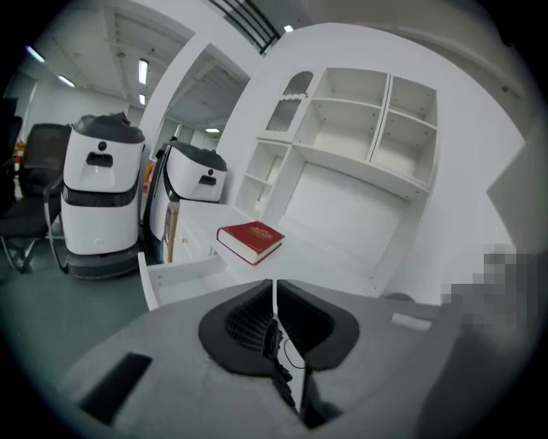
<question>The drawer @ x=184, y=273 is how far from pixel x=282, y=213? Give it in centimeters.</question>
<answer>Somewhere around 71.2 centimeters.</answer>
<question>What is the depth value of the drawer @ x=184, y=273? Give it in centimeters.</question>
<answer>About 33.0 centimeters.</answer>
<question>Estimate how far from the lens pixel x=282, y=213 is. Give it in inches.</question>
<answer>It's 36.6 inches away.</answer>
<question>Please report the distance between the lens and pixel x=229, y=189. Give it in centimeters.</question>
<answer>Its depth is about 131.0 centimeters.</answer>
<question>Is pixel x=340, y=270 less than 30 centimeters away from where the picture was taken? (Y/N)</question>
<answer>N</answer>
